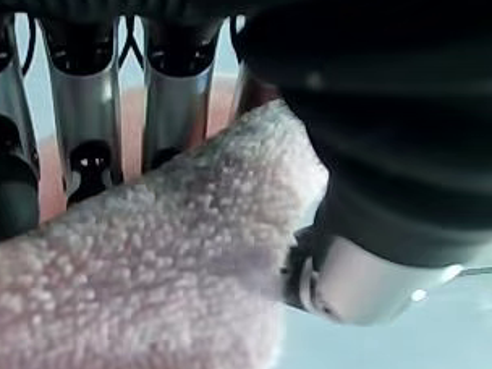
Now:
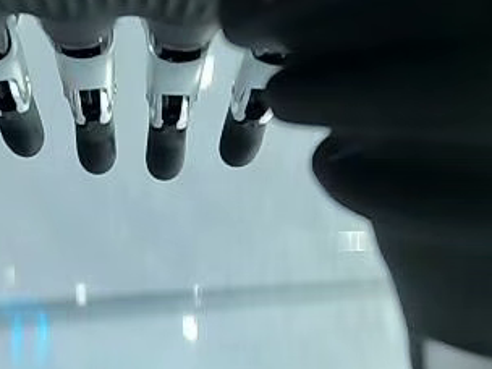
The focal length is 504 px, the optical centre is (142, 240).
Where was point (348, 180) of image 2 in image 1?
on the gripper
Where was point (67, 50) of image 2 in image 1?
on the gripper
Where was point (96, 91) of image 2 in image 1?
moved
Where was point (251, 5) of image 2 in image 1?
on the gripper
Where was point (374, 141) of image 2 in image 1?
on the gripper
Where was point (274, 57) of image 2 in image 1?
on the gripper
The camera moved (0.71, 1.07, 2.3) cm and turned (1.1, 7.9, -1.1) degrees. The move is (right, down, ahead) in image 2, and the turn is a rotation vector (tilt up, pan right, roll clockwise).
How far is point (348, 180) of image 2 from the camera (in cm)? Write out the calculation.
Same point in image 1: it moves with the camera, so can't triangulate
Estimated depth ≈ 7.8 cm
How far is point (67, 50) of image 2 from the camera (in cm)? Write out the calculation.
Same point in image 1: it moves with the camera, so can't triangulate
Estimated depth ≈ 13.8 cm
